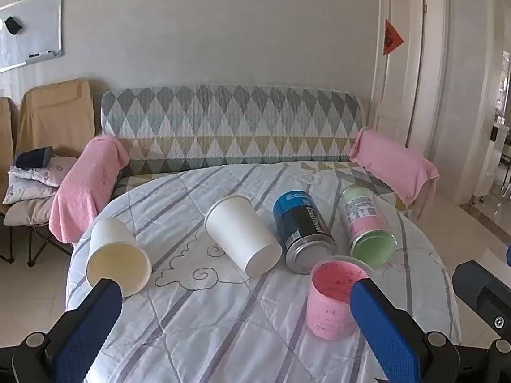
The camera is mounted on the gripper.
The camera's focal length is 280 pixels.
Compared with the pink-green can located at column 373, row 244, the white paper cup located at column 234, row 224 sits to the left in the photo.
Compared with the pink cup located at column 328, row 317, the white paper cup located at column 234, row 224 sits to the left in the photo.
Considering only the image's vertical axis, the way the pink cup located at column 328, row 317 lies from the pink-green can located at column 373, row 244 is down.
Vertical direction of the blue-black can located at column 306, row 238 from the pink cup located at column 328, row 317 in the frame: up
